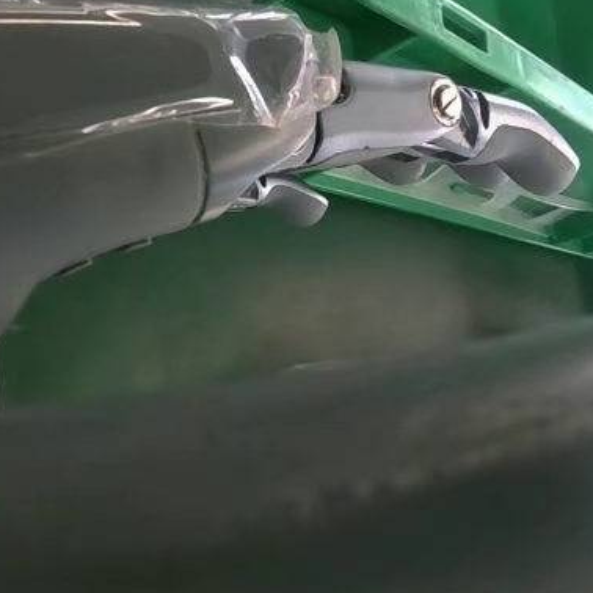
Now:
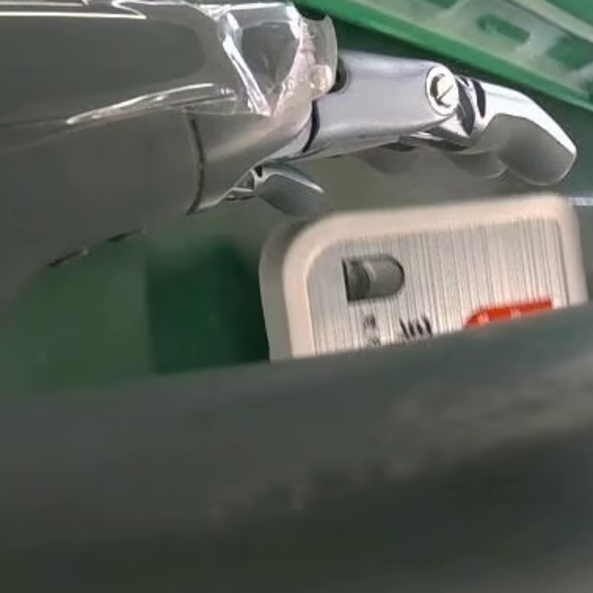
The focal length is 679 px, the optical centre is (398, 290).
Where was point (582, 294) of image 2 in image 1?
hidden
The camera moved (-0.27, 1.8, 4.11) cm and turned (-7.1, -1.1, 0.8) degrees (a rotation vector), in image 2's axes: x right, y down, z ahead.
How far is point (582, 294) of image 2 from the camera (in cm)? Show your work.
In image 1: hidden, so can't triangulate
Estimated depth ≈ 18.9 cm
